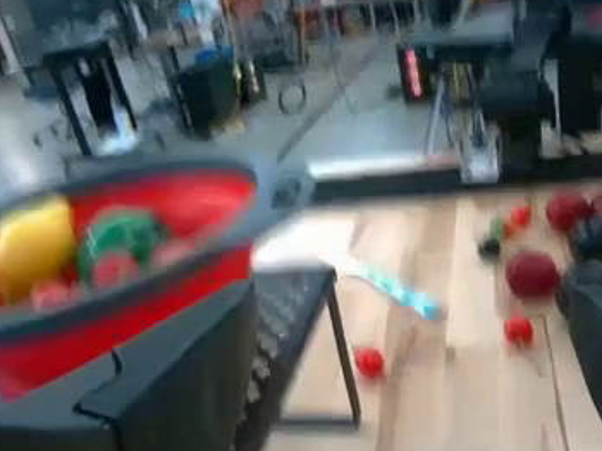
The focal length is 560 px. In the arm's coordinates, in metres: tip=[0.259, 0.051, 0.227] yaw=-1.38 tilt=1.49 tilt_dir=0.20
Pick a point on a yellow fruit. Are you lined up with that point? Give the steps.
Yellow fruit: pixel (28, 238)
Where the gripper would land if lowered vertically: below the picture
Offset right in the picture ~ -0.212 m
Offset up in the picture ~ 0.187 m
Picture right, in the arm's axes = (cos(yaw), sin(yaw)) = (cos(-1.38), sin(-1.38)) = (0.190, -0.982)
Picture up, in the arm's axes = (-sin(yaw), cos(yaw)) = (0.982, 0.190)
Move = offset right * picture right + offset up * picture up = -0.212 * (0.190, -0.982) + 0.187 * (0.982, 0.190) = (0.143, 0.244) m
Goal = tip + move = (0.259, 0.051) + (0.143, 0.244) = (0.402, 0.295) m
Length of the move = sqrt(0.143**2 + 0.244**2) = 0.283 m
Lined up (within 0.02 m)? 0.283 >= 0.02, so no
